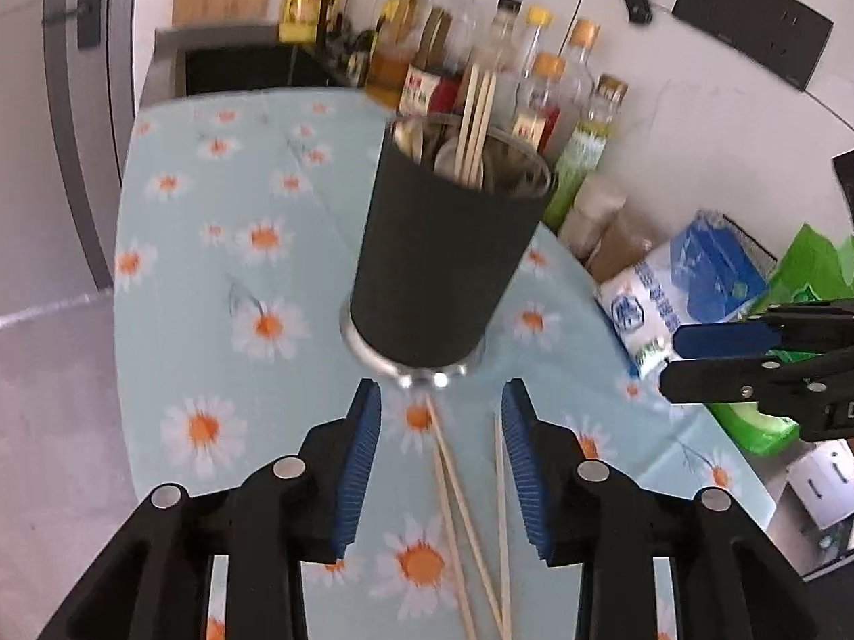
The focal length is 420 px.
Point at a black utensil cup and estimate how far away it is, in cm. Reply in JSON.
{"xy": [442, 256], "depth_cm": 22.8}
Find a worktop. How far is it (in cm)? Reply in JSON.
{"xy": [185, 268], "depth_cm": 31.4}
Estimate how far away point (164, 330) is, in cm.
26.7
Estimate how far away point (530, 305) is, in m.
0.399
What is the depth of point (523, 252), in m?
0.255
